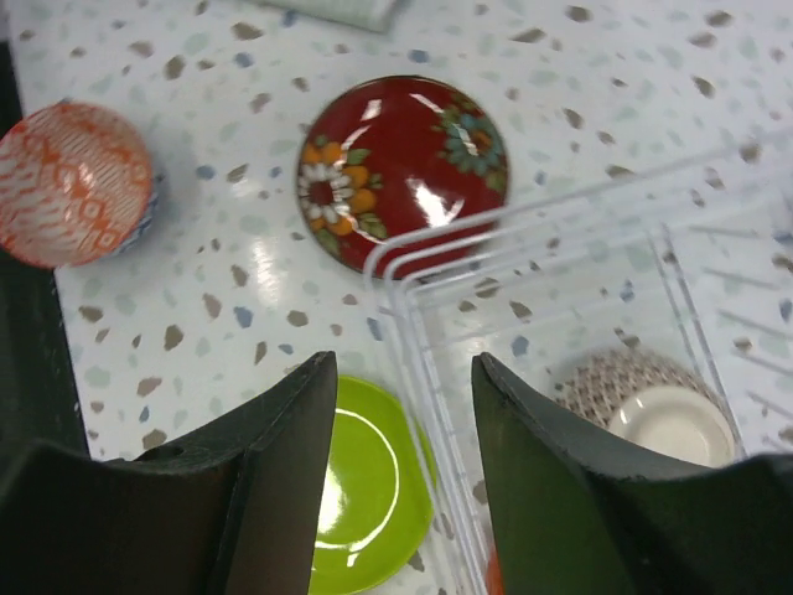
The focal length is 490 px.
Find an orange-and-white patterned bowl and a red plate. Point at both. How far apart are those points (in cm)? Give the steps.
Orange-and-white patterned bowl: at (78, 192), depth ≈ 37.1 cm
Red plate: at (403, 155), depth ≈ 37.7 cm
Gap in the image plane ≈ 25.2 cm
Depth gap = 37.7 - 37.1 = 0.6 cm
Straight-line distance = √(gap in the image plane² + depth gap²) = √(25.2² + 0.6²) = 25.2 cm
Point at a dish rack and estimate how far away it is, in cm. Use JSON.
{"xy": [667, 260], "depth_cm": 36.8}
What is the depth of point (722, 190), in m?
0.374
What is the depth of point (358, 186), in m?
0.375
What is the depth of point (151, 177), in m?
0.332
